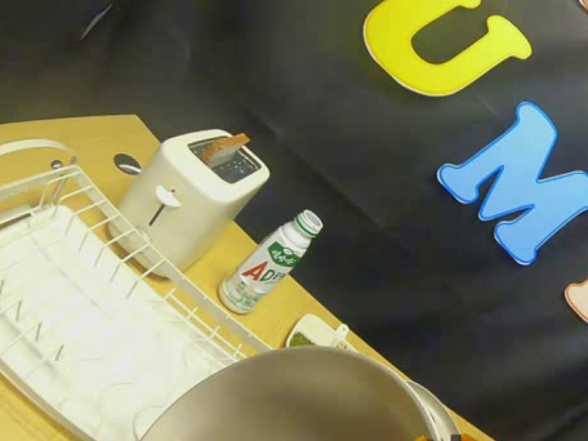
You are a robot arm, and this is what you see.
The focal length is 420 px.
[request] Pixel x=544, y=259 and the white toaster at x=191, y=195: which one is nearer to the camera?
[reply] The white toaster at x=191, y=195
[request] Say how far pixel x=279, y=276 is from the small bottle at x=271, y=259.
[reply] 3.2cm
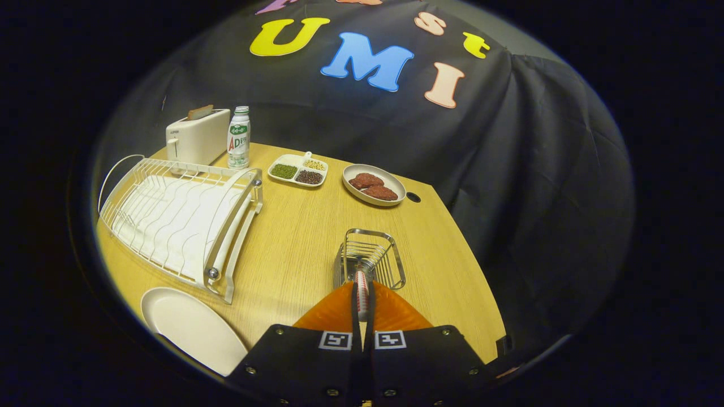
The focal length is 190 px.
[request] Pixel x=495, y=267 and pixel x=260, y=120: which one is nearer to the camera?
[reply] Pixel x=260, y=120
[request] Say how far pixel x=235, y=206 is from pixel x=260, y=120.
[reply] 64.8cm
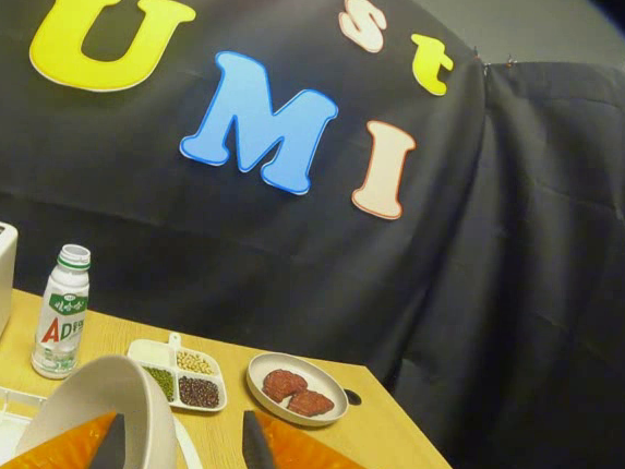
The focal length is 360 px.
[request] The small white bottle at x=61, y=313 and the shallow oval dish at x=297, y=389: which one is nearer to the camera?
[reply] The small white bottle
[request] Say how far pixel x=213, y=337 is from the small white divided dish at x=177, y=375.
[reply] 39.0cm
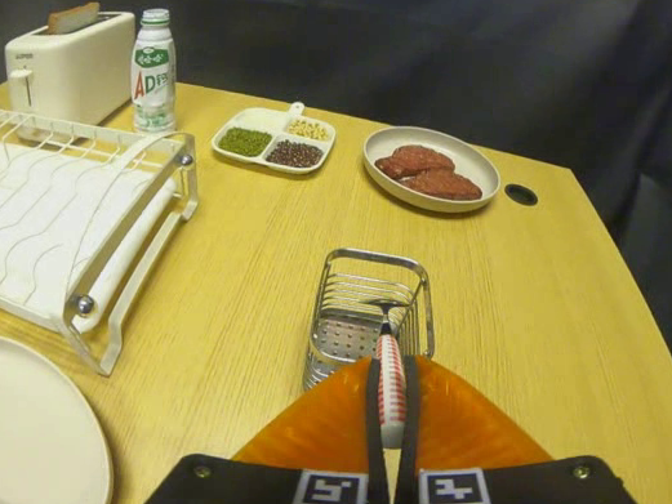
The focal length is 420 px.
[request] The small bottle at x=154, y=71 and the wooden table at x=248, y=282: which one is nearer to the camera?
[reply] The wooden table
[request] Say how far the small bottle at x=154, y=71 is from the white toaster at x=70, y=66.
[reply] 11.7cm
